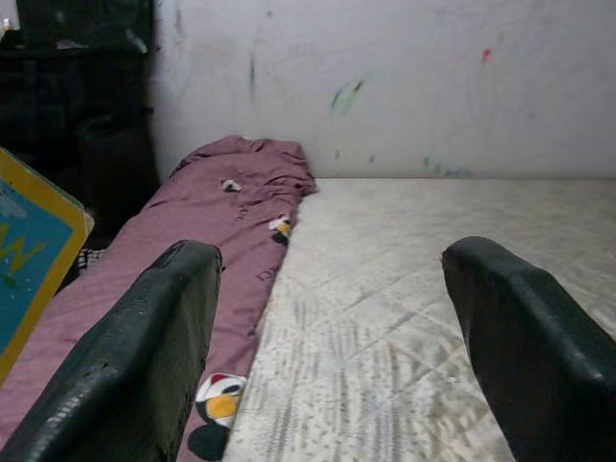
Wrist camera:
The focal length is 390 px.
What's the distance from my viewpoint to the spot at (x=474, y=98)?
Estimated at 117.6 cm.
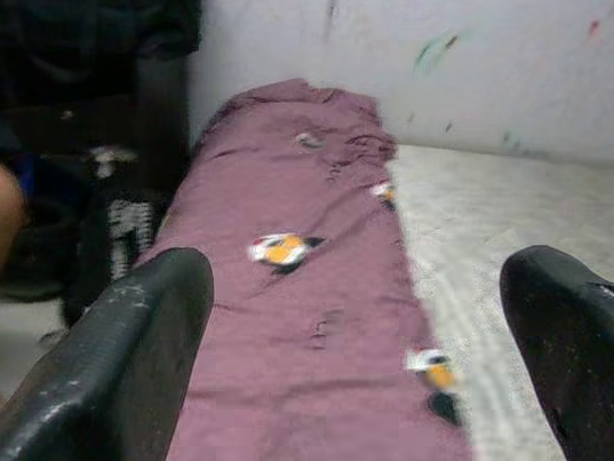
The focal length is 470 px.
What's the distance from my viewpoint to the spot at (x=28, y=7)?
Estimated at 89.7 cm.
